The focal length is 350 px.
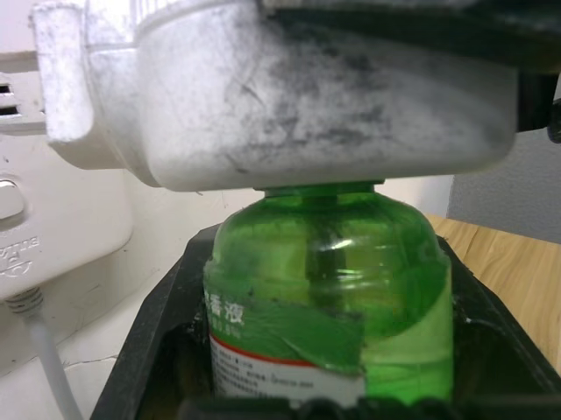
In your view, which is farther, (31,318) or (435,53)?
(31,318)

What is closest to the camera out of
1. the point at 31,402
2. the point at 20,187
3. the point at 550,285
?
the point at 20,187

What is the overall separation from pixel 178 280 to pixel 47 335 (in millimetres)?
125

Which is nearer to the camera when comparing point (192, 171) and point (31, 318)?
point (192, 171)

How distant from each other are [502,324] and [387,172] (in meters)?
0.037

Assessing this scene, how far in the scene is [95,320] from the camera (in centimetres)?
17.2

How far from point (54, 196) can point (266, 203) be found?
0.309 ft

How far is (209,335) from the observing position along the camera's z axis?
2.47 inches

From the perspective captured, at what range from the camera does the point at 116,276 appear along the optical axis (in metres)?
0.177

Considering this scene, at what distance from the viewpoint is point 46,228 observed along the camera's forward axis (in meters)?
0.121

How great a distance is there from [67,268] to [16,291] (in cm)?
1.7

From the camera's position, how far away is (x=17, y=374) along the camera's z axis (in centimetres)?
14.9

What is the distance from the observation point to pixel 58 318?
15.6 cm

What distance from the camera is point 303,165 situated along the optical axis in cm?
5.3

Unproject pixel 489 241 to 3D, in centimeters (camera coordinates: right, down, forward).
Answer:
(25.7, 3.8, 41.2)

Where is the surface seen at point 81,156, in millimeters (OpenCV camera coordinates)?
(-34, -9, 60)

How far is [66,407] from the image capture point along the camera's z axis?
0.554ft

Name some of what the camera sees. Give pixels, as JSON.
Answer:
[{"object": "green bottle", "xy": [330, 297]}]
